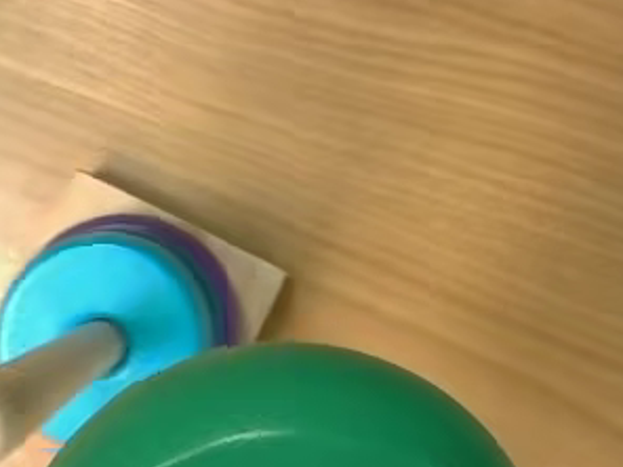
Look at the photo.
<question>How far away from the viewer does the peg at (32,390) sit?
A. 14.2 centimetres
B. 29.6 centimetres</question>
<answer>A.</answer>
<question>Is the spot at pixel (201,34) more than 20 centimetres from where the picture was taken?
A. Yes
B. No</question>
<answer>A.</answer>
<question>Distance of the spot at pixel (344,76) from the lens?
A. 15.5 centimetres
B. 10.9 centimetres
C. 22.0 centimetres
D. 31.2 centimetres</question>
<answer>D.</answer>
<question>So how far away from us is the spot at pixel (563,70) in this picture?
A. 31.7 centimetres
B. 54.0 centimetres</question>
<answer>A.</answer>
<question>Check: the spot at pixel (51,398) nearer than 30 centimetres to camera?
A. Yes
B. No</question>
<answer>A.</answer>
